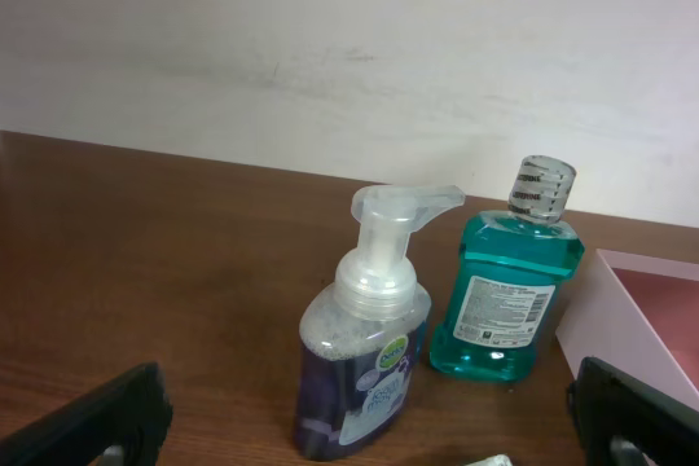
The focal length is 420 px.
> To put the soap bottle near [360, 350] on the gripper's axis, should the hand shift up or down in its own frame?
It's down in the gripper's frame.
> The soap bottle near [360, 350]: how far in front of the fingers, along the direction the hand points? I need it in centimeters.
The soap bottle near [360, 350] is 8.8 centimeters ahead.
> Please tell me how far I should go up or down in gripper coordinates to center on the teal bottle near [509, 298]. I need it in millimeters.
It's 87 millimeters down.
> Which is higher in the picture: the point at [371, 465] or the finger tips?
The finger tips are higher in the picture.
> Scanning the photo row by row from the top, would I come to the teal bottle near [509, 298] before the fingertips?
Yes.
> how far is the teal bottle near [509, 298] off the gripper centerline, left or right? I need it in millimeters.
Estimate: 89 millimeters to the right.
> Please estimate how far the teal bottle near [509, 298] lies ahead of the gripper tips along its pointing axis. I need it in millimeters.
159 millimeters along the approach axis.
